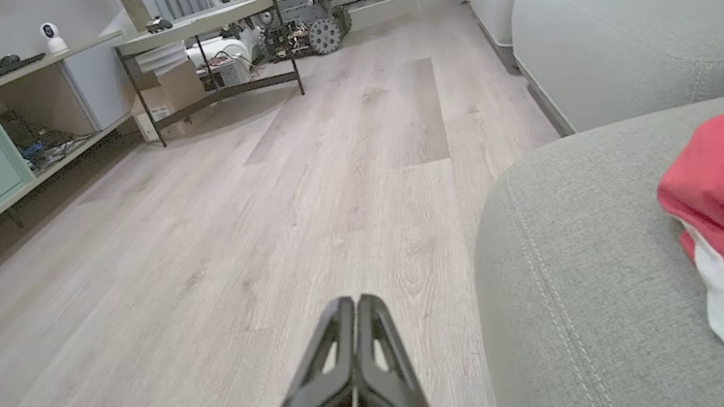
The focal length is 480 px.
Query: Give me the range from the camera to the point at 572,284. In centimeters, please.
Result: roughly 33cm
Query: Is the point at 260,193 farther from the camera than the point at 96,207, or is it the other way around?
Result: the point at 96,207
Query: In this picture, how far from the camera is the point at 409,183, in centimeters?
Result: roughly 129cm
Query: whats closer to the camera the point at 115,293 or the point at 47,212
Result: the point at 115,293
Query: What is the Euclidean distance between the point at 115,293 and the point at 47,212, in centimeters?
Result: roughly 100cm
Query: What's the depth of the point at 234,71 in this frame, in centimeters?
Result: roughly 291cm
